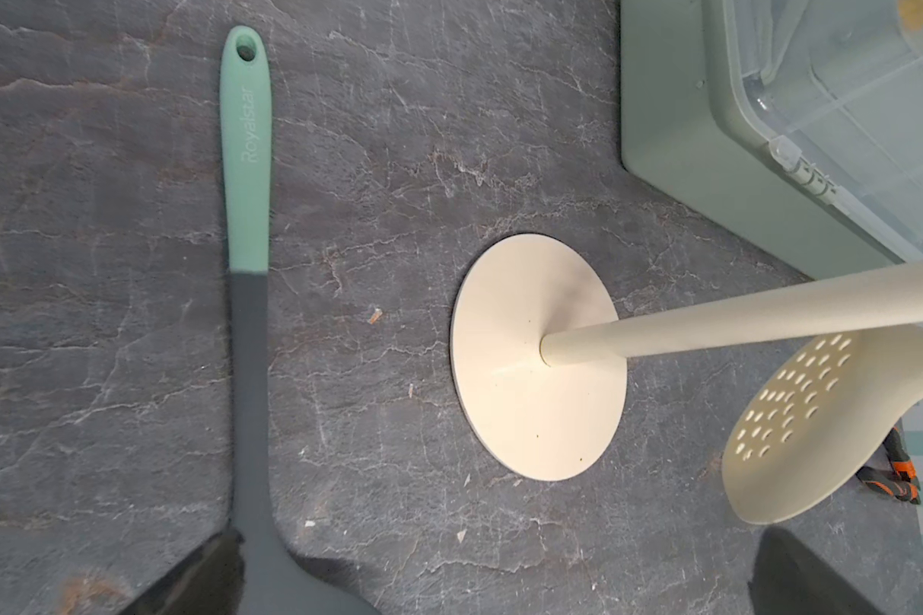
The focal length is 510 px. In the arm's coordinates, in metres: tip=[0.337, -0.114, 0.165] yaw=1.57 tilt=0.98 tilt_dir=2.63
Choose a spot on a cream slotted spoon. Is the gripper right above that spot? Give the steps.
Cream slotted spoon: at (838, 394)
Spot straight below the gripper: (279, 514)
Gap right in the picture ~ 0.153 m
Gap up in the picture ~ 0.040 m
Picture right, in the arm's axes = (cos(yaw), sin(yaw)) = (cos(1.57), sin(1.57)) = (0.001, 1.000)
Picture up, in the arm's axes = (-sin(yaw), cos(yaw)) = (-1.000, 0.001)
Move = gap right * picture right + gap up * picture up = 0.153 * (0.001, 1.000) + 0.040 * (-1.000, 0.001) = (-0.040, 0.153) m
New position = tip + move = (0.337, -0.114) + (-0.040, 0.153) = (0.297, 0.039) m
Length of the move = sqrt((-0.040)**2 + 0.153**2) = 0.158 m
Lined up (within 0.02 m)? 0.158 >= 0.02, so no
